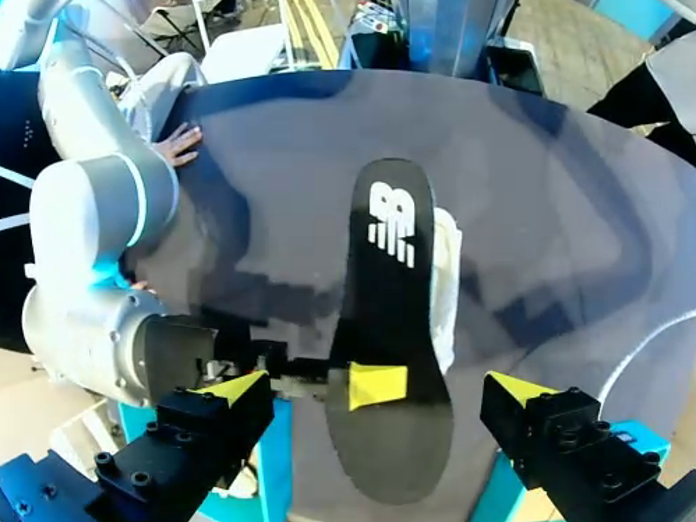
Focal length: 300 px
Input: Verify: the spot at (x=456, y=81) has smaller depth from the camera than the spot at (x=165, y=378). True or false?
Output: false
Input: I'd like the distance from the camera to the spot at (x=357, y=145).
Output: Relative to the camera, the spot at (x=357, y=145) sits at a depth of 48.6 centimeters.
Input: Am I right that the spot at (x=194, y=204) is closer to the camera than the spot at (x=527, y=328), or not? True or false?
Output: false
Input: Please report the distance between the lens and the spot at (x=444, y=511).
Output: The spot at (x=444, y=511) is at a depth of 43.2 centimeters.
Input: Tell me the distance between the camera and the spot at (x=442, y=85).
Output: The distance between the camera and the spot at (x=442, y=85) comes out to 45.8 centimeters.
